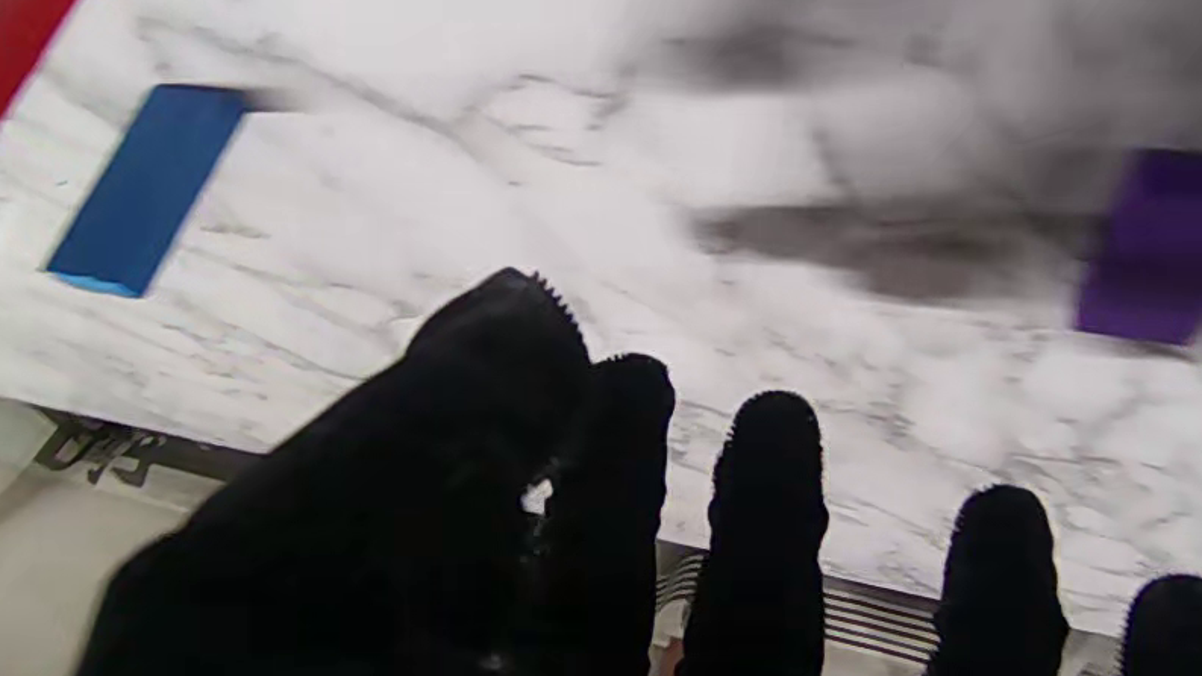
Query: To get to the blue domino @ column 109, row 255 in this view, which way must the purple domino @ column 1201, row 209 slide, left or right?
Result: left
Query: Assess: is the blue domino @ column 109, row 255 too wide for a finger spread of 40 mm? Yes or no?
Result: no
